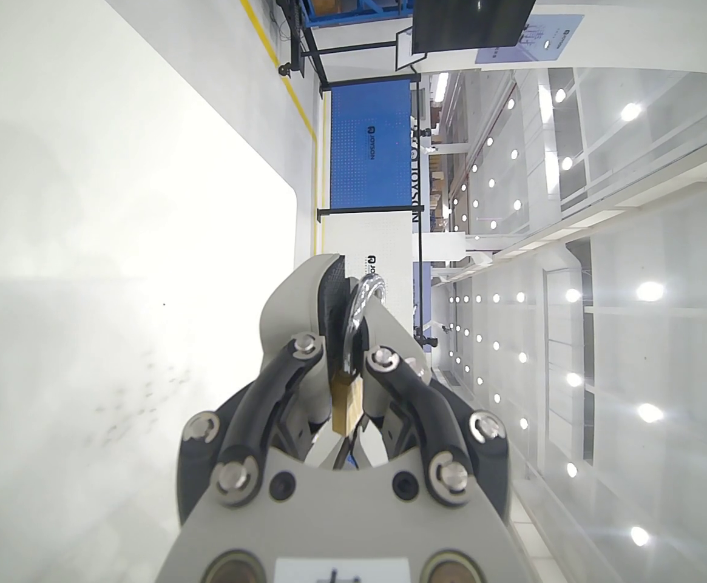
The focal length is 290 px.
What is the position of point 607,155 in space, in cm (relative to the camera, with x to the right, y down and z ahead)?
(373.7, -200.5, 402.5)

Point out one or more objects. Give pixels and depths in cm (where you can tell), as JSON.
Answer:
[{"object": "white table", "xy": [126, 206], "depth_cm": 23.8}, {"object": "silver shackle", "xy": [358, 312]}]

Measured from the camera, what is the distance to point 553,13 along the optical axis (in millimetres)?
2261

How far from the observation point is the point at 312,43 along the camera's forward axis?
269.8cm

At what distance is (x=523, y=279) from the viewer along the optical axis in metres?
6.08

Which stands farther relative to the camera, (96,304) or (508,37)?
(508,37)

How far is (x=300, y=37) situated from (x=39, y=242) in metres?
2.75

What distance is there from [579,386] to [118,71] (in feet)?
22.00

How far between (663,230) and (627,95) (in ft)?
6.26

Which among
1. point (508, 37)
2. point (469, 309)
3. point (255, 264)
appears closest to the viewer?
point (255, 264)

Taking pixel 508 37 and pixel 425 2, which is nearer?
pixel 425 2

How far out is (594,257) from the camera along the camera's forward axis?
4556mm

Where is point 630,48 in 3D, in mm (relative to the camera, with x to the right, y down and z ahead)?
(2703, -2357, 2462)

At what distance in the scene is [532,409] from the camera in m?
6.35

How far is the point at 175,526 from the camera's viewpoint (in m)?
0.31

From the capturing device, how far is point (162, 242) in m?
0.28

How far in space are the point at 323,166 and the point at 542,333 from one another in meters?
5.50

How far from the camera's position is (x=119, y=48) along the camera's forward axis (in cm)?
21.7
